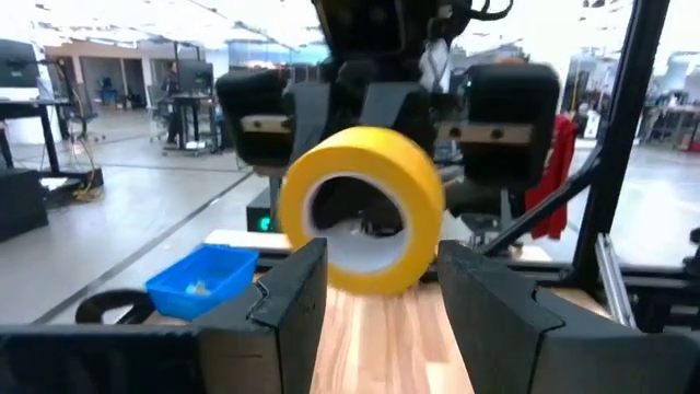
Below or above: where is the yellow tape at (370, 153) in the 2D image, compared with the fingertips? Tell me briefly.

The yellow tape at (370, 153) appears above the fingertips in the 2D image.

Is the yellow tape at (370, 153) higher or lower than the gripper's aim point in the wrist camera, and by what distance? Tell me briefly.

Around 31 millimeters up, I think.

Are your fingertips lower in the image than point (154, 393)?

No.

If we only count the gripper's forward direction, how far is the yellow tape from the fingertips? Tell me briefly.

That'd be 15 millimeters.

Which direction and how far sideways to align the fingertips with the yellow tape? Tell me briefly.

5 millimeters left, approximately.

